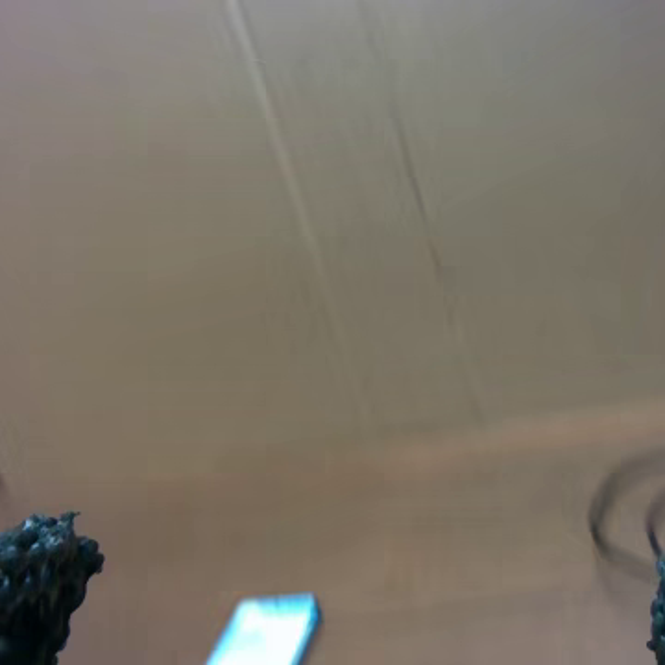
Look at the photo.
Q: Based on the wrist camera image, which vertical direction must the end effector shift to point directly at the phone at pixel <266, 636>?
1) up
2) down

2) down

